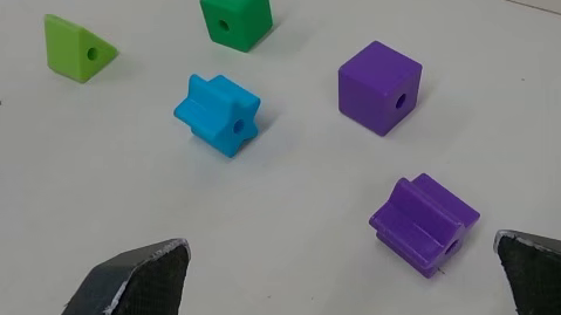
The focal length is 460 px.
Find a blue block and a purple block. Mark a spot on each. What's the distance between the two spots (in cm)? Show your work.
Blue block: pixel (218, 109), depth ≈ 21.2 cm
Purple block: pixel (378, 82), depth ≈ 20.6 cm
Gap in the image plane ≈ 7.4 cm
Depth gap = 21.2 - 20.6 = 0.6 cm
Total distance = √(gap in the image plane² + depth gap²) = √(7.4² + 0.6²) = 7.4 cm
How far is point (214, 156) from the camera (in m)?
0.225
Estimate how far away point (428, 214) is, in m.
0.167
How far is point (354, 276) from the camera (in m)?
0.182
